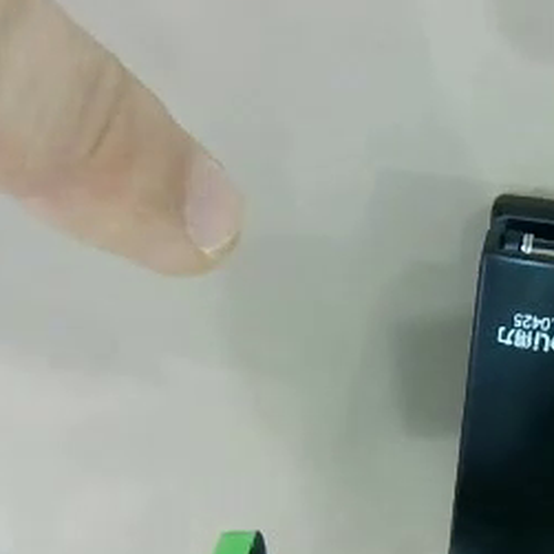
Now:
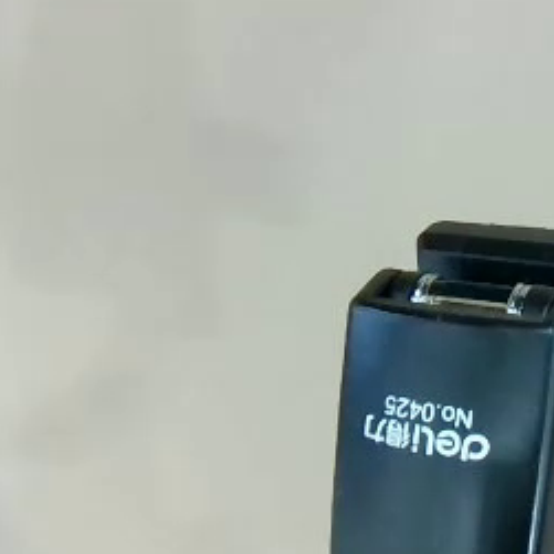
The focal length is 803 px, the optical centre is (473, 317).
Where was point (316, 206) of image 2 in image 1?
[95, 367]
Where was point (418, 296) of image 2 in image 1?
on the gripper
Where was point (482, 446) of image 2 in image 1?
moved
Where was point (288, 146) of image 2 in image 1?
[50, 304]
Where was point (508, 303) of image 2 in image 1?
on the gripper
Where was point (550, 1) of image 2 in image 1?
[270, 90]
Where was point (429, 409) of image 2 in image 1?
moved
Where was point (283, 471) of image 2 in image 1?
out of view
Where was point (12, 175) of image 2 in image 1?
out of view
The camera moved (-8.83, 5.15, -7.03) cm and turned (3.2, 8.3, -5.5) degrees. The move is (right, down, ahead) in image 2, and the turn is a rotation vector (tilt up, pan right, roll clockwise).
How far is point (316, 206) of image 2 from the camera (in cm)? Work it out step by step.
Same point in image 1: (95, 367)
Lens distortion: too large to triangulate
Depth by eye ≈ 26.7 cm
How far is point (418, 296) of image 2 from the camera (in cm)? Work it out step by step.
Same point in image 1: it moves with the camera, so can't triangulate
Depth by eye ≈ 10.2 cm
